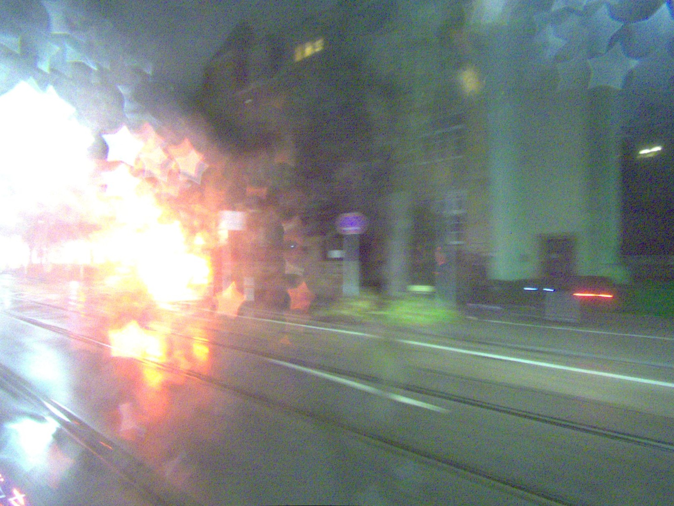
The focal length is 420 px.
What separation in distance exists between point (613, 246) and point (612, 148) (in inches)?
238

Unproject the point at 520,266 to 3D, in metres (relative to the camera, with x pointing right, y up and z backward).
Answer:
(9.62, -0.70, -22.69)

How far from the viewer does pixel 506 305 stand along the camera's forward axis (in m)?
15.1

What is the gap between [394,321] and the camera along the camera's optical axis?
1025 cm

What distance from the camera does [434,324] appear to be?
33.0 feet

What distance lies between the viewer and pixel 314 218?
1556cm

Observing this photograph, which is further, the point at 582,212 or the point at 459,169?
the point at 582,212

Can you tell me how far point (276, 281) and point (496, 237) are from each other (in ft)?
34.3

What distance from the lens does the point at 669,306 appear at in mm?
19009

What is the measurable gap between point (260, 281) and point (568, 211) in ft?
53.7

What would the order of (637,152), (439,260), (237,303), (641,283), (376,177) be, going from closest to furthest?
(439,260), (237,303), (376,177), (641,283), (637,152)

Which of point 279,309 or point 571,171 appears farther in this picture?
point 571,171

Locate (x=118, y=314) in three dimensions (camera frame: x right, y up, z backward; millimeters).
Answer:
(-6513, -1782, -12192)

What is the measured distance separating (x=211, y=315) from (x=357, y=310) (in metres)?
4.53

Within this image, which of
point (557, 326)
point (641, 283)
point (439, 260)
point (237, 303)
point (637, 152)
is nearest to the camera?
point (557, 326)

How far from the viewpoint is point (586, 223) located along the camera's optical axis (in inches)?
873

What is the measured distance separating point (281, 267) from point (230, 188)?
14590 mm

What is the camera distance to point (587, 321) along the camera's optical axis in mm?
9669

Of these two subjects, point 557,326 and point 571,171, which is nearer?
point 557,326

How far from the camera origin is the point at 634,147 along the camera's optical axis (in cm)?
3220

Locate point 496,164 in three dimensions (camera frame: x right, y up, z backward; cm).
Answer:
(750, 405, -2029)

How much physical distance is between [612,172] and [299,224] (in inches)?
843

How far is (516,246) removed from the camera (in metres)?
22.3
